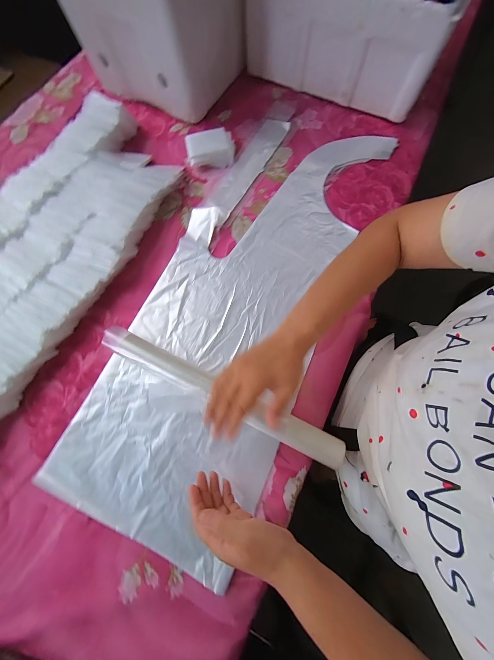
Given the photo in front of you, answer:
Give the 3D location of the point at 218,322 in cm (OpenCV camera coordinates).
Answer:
(-5.0, -1.3, 40.7)

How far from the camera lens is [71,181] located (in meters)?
0.443

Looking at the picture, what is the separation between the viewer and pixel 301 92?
54.4cm

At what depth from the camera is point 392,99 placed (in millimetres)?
488

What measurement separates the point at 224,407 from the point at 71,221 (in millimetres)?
438

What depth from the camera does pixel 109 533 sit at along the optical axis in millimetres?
319

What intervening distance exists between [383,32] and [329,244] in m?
0.391

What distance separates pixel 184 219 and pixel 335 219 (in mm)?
298

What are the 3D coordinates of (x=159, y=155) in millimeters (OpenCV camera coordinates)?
(-191, -380, 506)

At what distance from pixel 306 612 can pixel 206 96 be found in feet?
2.726

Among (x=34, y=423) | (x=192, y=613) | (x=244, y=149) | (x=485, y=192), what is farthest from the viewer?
(x=244, y=149)

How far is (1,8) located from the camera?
0.815m

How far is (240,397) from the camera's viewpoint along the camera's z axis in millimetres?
243

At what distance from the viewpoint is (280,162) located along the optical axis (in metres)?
0.498

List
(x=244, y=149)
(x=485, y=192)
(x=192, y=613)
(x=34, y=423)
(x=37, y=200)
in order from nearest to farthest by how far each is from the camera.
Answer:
(x=485, y=192)
(x=192, y=613)
(x=34, y=423)
(x=37, y=200)
(x=244, y=149)

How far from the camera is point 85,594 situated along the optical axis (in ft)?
0.975

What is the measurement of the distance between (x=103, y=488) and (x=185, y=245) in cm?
41.5

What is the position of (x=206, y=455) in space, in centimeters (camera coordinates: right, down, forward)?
(-6.0, 18.8, 34.7)

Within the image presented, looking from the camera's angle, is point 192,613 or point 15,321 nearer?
point 192,613

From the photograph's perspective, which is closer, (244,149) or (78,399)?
(78,399)

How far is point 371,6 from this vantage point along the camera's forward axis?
0.402 metres

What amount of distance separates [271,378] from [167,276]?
11.69 inches

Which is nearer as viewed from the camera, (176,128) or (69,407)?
(69,407)
